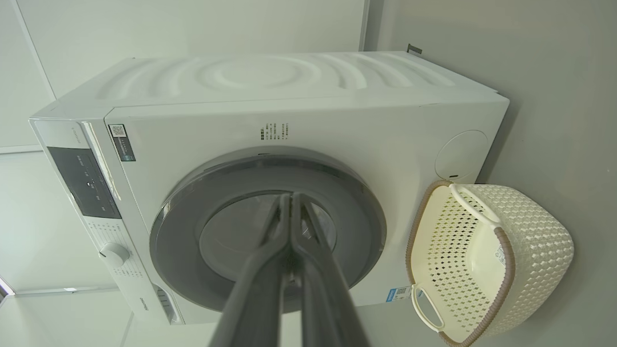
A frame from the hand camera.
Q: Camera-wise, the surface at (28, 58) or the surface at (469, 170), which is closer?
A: The surface at (469, 170).
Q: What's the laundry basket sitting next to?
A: the washing machine
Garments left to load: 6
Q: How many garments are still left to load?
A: There are 6 garments left to load.
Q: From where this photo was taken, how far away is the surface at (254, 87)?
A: 48.6 cm.
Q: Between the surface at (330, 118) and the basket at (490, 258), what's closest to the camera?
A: The surface at (330, 118).
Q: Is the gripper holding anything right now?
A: No, it doesn't appear to be holding anything.
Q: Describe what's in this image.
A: A sideways view of a white front-loading washing machine with a dark round door, a cream perforated basket on the floor by it, and gripper fingers in the foreground.
